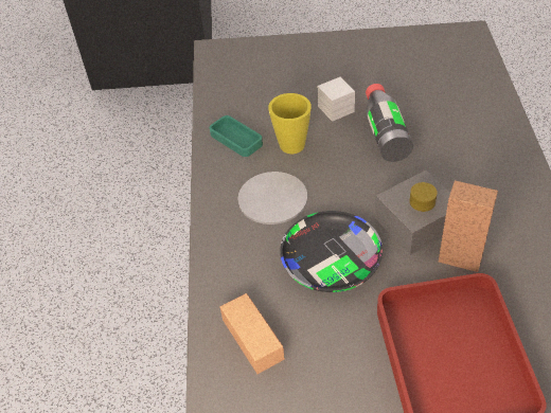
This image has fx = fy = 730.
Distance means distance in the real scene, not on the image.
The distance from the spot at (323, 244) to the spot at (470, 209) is 21.6 centimetres.
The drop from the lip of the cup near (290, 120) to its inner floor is 7.5 centimetres.
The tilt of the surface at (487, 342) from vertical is 90 degrees.
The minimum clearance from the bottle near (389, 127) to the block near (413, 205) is 7.0 centimetres.
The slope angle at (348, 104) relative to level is 90 degrees.
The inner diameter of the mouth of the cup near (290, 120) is 5.3 centimetres.
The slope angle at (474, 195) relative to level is 0 degrees.
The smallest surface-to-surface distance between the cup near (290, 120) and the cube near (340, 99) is 5.5 centimetres.
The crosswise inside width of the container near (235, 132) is 3.6 centimetres.
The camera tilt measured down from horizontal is 48 degrees.
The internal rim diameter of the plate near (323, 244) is 12.9 centimetres.
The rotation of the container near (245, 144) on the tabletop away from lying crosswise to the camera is 44 degrees.
